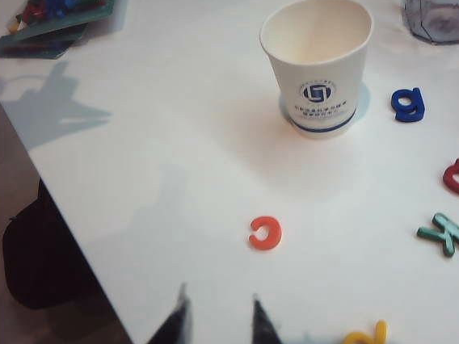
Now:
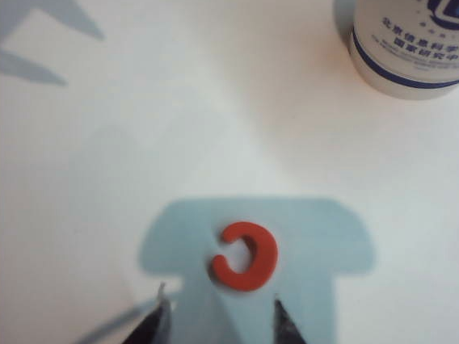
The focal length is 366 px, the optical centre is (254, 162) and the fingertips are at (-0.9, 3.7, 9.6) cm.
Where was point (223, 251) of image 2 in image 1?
[253, 233]
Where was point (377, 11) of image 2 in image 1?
[291, 103]
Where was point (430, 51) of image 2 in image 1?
[318, 113]
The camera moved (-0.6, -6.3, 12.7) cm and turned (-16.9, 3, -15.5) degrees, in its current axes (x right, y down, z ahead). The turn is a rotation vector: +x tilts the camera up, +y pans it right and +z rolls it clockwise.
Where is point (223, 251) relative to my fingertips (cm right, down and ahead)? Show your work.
Match in image 1: (253, 233)
Lens distortion: small
Corrected for the turn = (253, 233) rotated by (16.9, -3, 15.5) degrees = (230, 120)
Shift in y = 120 - 251 = -131 px
Pixels from centre = 120 - 162 = -42 px
Depth = (focal length × move down - pixels from centre × move ahead) / shift = (366 × (-6.3) - (-42) × 12.7) / (-131) = (-2305.8 - (-533.4)) / (-131) = -1772.4 / (-131) = 13.5 cm
Right of the camera = (x - centre x) × depth / focal length = (223 - 254) × 13.5 / 366 = -1.1 cm
Down from the camera = (y - centre y) × depth / focal length = (251 - 162) × 13.5 / 366 = 3.3 cm
From the fingertips = (right, down, depth) - fingertips = (-1.1, 3.3, 13.5) - (-0.9, 3.7, 9.6) = (-0.2, -0.4, 3.9) cm
Would closing now pinch that exact spot? no
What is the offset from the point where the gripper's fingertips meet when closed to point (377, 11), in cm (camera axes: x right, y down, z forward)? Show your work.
Match in image 1: (291, 103)
Lens distortion: small
Corrected for the turn = (291, 103) rotated by (16.9, -3, 15.5) degrees = (305, -4)
Shift in x = 305 - 377 = -72 px
Pixels from centre = 305 - 254 = 51 px
Depth = (focal length × move right - pixels from centre × move ahead) / shift = (366 × (-0.6) - 51 × 12.7) / (-72) = (-219.6 - 647.7) / (-72) = -867.3 / (-72) = 12.0 cm
Right of the camera = (x - centre x) × depth / focal length = (377 - 254) × 12.0 / 366 = 4.0 cm
Down from the camera = (y - centre y) × depth / focal length = (11 - 162) × 12.0 / 366 = -5.0 cm
From the fingertips = (right, down, depth) - fingertips = (4.0, -5.0, 12.0) - (-0.9, 3.7, 9.6) = (4.9, -8.7, 2.4) cm
Would closing now pinch that exact spot? no
